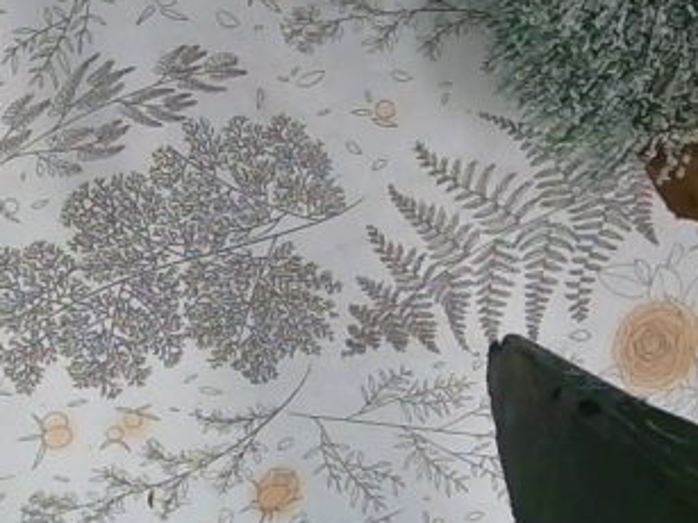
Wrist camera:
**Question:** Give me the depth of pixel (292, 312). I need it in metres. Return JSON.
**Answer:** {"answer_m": 0.356}

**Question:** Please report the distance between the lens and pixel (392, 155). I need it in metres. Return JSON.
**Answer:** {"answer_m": 0.354}

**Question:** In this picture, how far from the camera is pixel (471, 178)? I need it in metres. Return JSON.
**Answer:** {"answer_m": 0.364}

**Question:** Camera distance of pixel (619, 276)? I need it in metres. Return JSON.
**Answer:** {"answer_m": 0.390}

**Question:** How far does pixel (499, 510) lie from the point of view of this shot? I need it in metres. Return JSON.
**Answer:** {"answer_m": 0.398}

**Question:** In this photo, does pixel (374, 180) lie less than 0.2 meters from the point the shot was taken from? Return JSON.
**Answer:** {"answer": false}

